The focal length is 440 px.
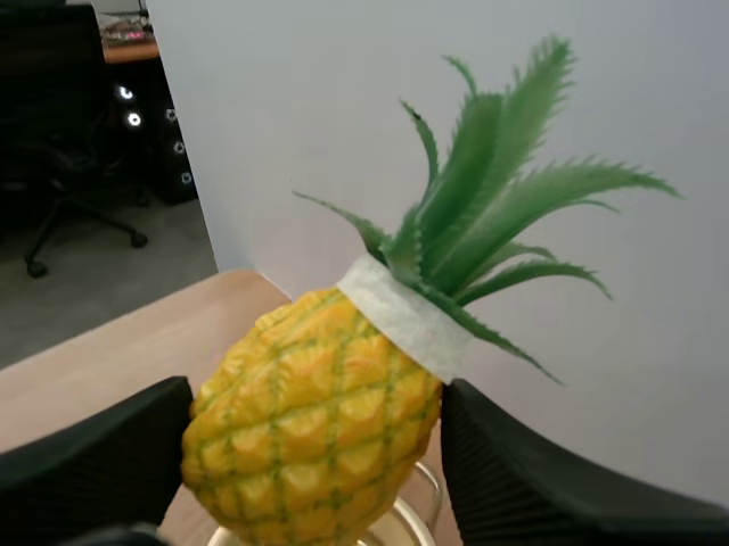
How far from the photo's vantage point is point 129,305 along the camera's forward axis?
1565 millimetres

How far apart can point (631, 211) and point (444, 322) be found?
0.624 ft

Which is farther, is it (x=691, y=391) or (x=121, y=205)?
(x=121, y=205)

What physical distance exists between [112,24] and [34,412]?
2145 millimetres

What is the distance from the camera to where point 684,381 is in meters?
0.26

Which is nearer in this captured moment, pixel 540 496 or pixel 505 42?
pixel 540 496

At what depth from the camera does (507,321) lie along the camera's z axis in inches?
13.45

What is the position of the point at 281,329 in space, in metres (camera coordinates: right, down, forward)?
(-0.020, 0.012, 0.102)

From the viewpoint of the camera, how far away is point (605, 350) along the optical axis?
28.9 cm

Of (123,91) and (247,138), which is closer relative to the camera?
(247,138)

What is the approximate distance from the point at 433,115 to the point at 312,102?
0.14 meters

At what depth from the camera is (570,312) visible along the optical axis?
29.6 centimetres

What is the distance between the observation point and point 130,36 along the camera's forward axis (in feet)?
6.09

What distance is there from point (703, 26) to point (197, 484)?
0.25 metres

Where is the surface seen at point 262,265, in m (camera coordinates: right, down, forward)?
(-0.154, -0.017, 0.651)

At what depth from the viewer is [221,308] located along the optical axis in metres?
0.59

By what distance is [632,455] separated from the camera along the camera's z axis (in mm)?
310

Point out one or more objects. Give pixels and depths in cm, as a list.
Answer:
- pineapple (320, 427): 8.9 cm
